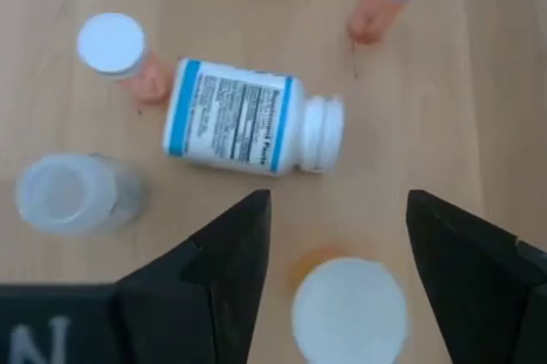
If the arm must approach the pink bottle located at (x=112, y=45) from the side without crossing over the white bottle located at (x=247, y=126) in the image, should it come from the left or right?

left

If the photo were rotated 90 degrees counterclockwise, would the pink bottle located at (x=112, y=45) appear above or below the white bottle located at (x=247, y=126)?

below

